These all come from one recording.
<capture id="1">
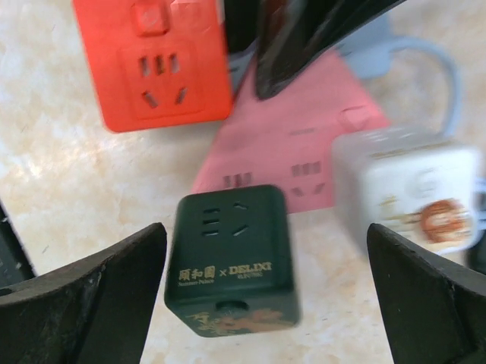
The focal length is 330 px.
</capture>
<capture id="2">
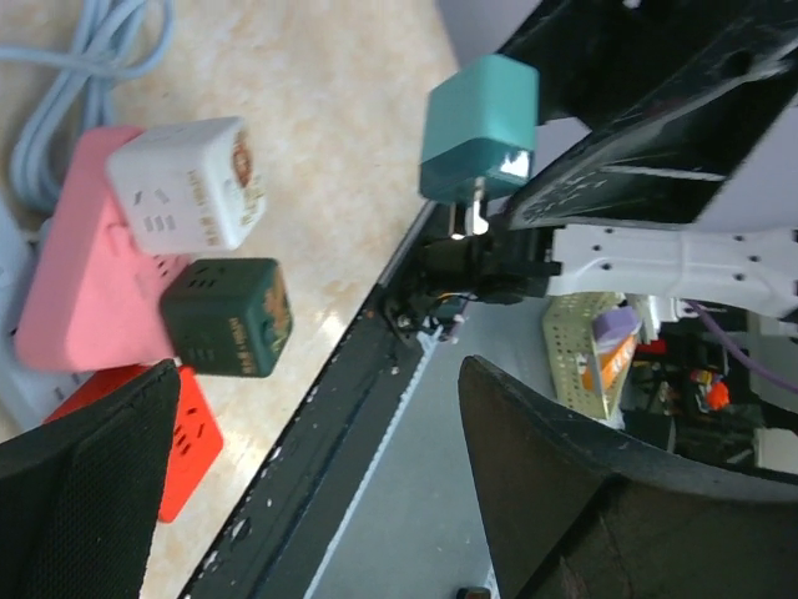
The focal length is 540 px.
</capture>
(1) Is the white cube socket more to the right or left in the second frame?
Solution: Left.
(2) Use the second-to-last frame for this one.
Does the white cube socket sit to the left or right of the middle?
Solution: Right.
